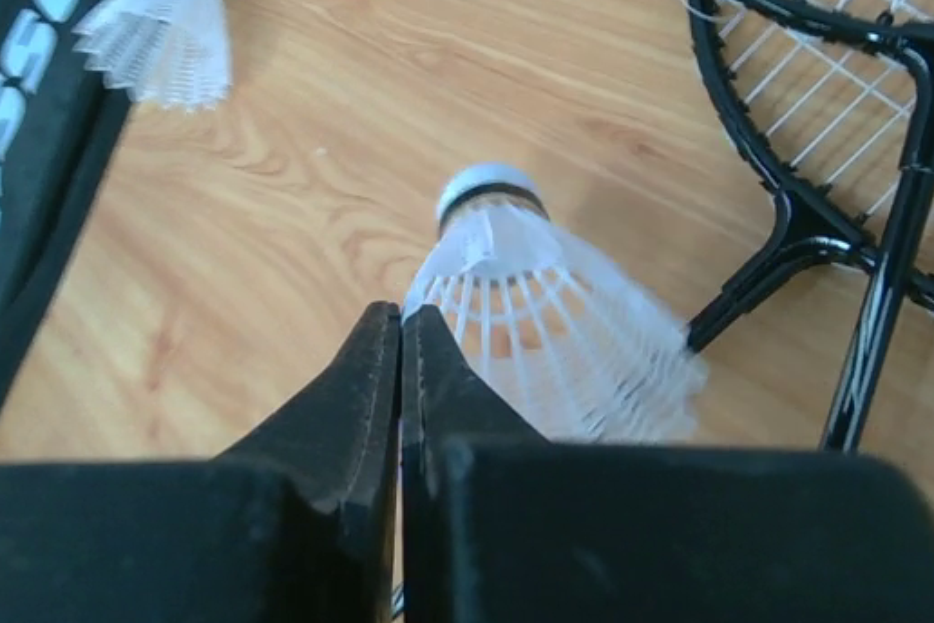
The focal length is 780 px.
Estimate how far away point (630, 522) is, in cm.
3.2
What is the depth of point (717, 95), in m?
0.190
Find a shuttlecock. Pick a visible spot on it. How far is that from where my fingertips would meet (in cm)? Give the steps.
Where the fingertips would meet: pixel (372, 323), depth ~ 14.9 cm
Shuttlecock: pixel (152, 33), depth ~ 32.3 cm
Forward = object depth - fingertip depth = 32.3 - 14.9 = 17.4 cm
Right of the fingertips ~ -9.8 cm
Down from the fingertips ~ -9.9 cm
Straight-line distance = sqrt(forward**2 + right**2 + down**2) = sqrt(17.4**2 + (-9.8)**2 + (-9.9)**2) = 22.3 cm
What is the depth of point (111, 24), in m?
0.314
